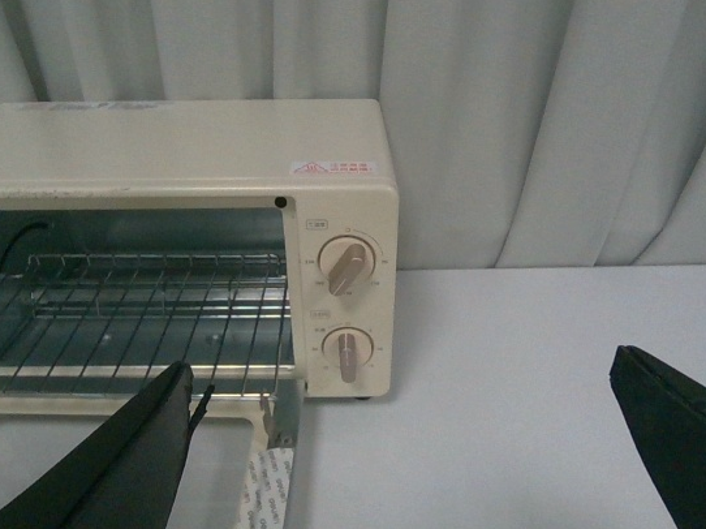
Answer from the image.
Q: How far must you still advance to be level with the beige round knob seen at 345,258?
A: Projected onto the approach axis, the distance from the fingertips to the beige round knob seen at 345,258 comes to 8.0 inches.
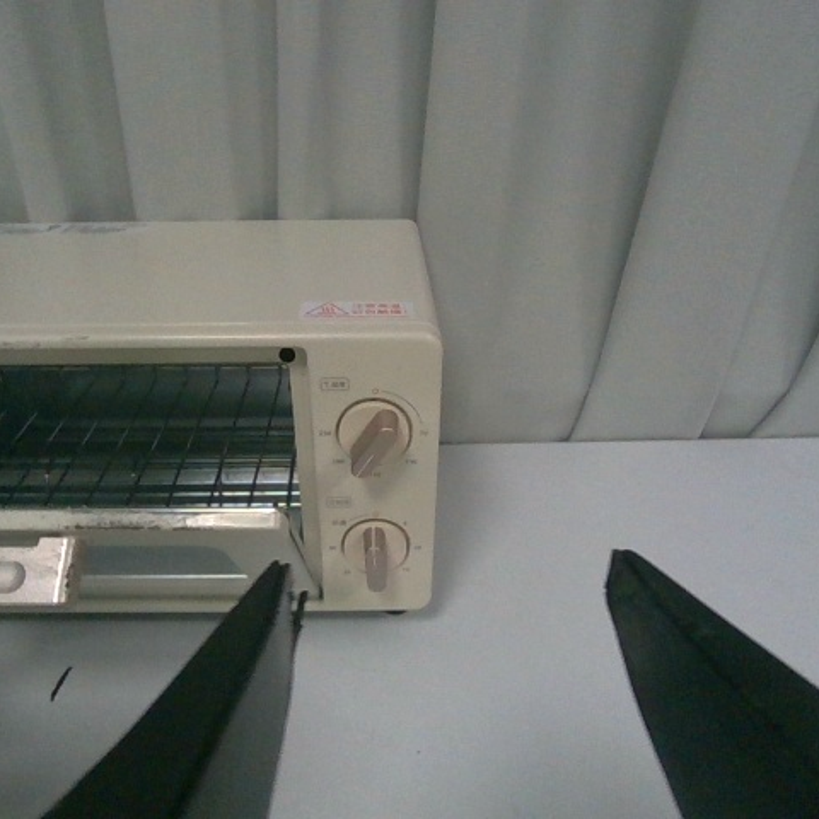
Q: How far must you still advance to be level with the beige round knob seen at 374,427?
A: Projected onto the approach axis, the distance from the fingertips to the beige round knob seen at 374,427 comes to 8.0 inches.
